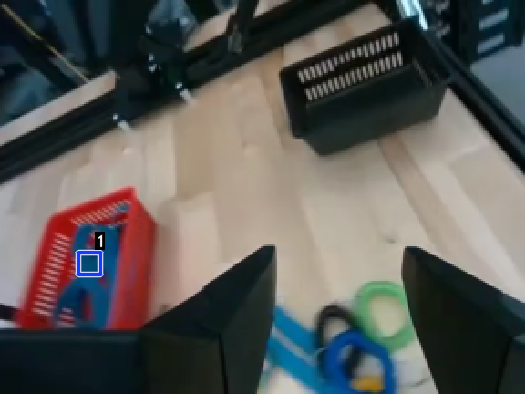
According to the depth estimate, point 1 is 0.371 meters from the camera.
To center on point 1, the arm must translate left.
